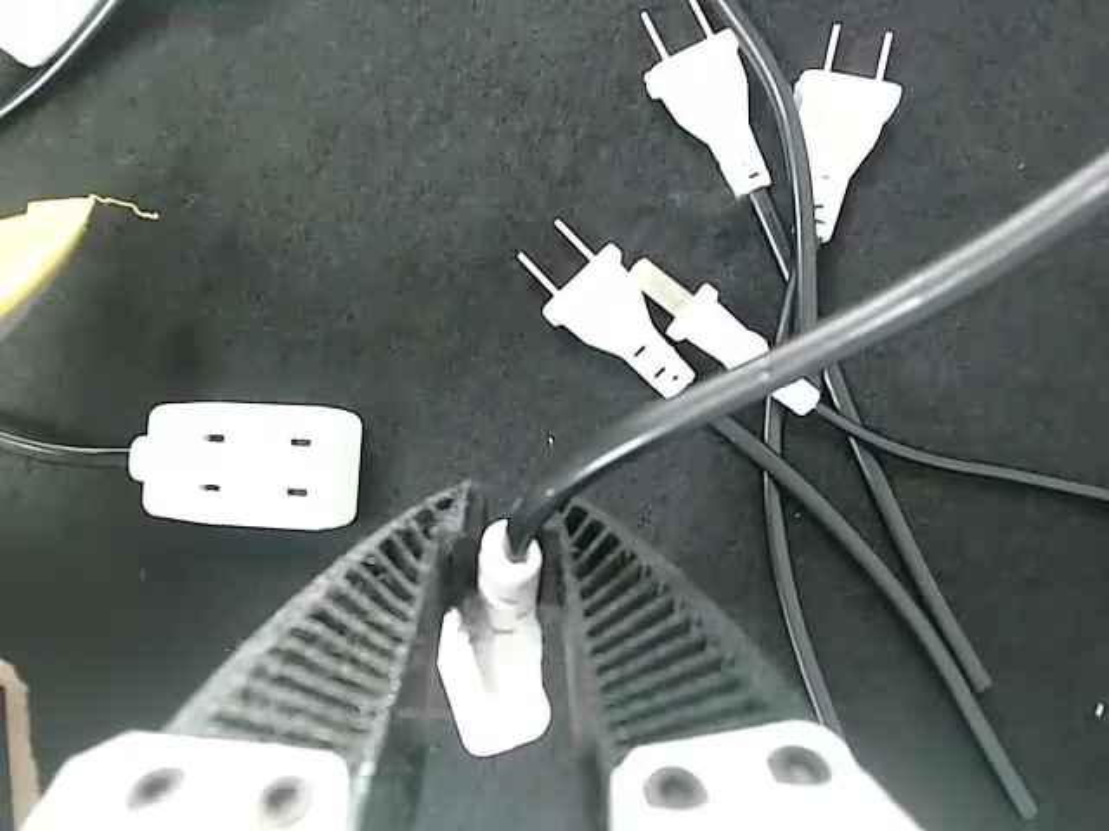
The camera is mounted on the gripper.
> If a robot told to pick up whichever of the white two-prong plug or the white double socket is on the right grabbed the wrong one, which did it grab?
The white double socket
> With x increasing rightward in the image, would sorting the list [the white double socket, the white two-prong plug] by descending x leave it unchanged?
No
